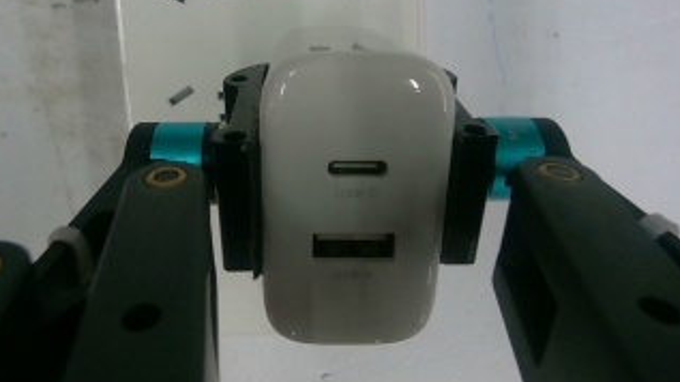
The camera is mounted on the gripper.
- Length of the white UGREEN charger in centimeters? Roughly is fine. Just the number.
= 6
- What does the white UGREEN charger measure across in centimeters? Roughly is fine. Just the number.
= 3
